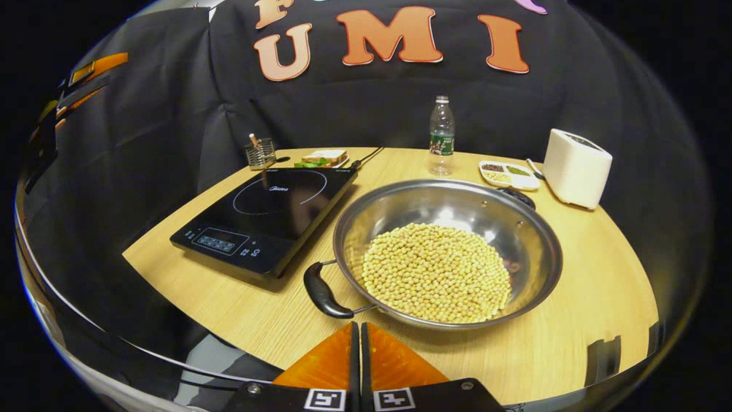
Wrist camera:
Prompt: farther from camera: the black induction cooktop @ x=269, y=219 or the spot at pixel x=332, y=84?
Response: the spot at pixel x=332, y=84

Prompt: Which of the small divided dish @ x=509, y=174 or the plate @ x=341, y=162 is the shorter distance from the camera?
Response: the small divided dish

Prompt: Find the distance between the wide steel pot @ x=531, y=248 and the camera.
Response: 23.7 cm

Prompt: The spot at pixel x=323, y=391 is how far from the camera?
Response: 5.7 cm

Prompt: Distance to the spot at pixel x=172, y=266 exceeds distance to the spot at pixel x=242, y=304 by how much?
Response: 6.8 cm

